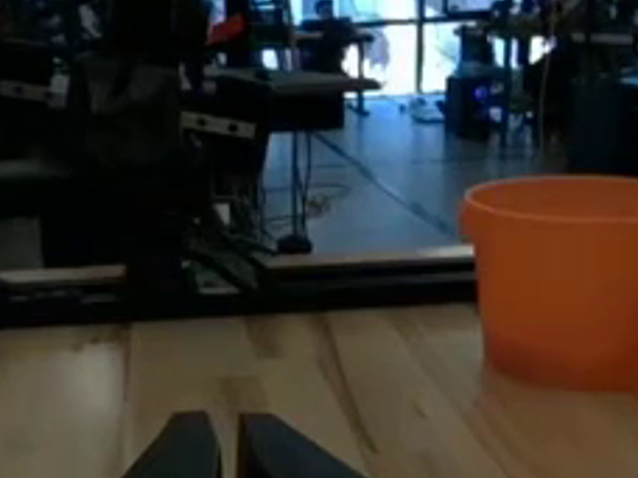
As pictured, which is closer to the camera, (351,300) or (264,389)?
(264,389)

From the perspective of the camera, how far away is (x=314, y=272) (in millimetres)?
826

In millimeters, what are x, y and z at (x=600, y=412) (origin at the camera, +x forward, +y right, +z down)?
(588, 167, 107)

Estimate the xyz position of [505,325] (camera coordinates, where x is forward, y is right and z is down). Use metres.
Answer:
(0.629, 0.118, 0.058)

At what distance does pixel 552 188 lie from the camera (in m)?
0.702

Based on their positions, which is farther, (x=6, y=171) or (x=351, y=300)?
(x=6, y=171)

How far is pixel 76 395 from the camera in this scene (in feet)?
1.962

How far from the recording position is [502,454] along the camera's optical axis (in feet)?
1.742

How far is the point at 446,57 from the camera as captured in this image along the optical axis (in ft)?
18.696

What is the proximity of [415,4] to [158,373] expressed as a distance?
205.79 inches

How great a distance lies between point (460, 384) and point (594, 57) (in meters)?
5.090

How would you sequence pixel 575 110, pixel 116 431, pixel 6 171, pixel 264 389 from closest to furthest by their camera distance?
1. pixel 116 431
2. pixel 264 389
3. pixel 6 171
4. pixel 575 110

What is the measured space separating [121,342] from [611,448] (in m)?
0.353

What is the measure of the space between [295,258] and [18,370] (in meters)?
0.300

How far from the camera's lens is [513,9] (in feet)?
18.311

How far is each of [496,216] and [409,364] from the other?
126 millimetres

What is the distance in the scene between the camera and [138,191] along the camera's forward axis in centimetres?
72.8

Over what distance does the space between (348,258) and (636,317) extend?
0.992 ft

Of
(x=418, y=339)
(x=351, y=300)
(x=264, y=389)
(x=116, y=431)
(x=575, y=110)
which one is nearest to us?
(x=116, y=431)

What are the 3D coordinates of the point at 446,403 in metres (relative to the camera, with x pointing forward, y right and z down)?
(0.593, 0.077, 0.105)

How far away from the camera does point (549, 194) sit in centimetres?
70.2

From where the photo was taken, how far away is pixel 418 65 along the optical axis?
18.372 feet

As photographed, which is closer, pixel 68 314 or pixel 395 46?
pixel 68 314
